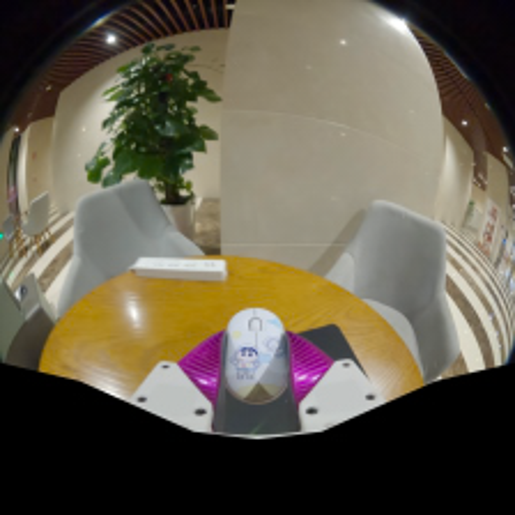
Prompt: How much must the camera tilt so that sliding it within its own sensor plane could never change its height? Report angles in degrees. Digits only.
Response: 56

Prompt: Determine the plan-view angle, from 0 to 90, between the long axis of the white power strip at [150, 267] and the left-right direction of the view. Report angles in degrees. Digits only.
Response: 2

